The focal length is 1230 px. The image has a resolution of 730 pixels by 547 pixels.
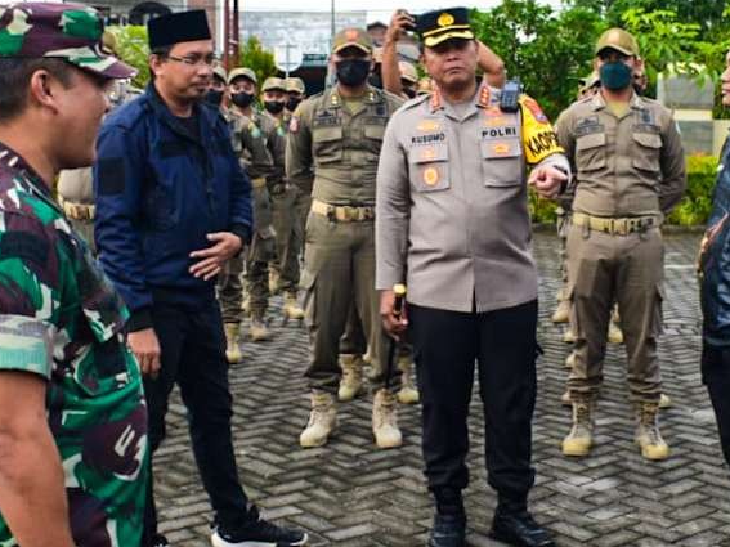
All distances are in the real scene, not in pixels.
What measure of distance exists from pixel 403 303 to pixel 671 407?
288 centimetres

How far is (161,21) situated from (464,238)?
4.85ft

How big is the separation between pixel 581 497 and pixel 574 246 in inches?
64.5

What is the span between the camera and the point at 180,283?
191 inches

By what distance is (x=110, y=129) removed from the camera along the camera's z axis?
15.8 ft

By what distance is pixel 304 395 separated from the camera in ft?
26.1

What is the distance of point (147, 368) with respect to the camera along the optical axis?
15.2 feet

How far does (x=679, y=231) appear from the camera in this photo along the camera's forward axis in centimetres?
1688

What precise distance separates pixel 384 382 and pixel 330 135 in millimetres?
1690

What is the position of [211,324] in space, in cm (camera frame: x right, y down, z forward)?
(-61, 21, 503)

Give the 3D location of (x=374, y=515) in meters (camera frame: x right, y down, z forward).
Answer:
(0.05, 1.09, 5.59)

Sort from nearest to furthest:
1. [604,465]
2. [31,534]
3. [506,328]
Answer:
[31,534]
[506,328]
[604,465]

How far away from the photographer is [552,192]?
481 centimetres

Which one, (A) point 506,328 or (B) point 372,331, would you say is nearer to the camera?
(A) point 506,328

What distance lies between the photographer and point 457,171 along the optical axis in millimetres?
5072

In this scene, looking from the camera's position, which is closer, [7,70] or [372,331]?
[7,70]

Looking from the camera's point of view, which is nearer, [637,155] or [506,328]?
[506,328]

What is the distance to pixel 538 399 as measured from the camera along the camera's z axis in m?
7.69

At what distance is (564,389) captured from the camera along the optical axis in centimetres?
794

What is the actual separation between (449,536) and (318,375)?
6.67 feet

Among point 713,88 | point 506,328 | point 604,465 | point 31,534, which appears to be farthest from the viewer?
point 713,88

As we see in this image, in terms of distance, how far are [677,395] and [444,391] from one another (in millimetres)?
3167

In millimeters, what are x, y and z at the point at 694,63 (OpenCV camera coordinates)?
(4917, -3128, 17870)
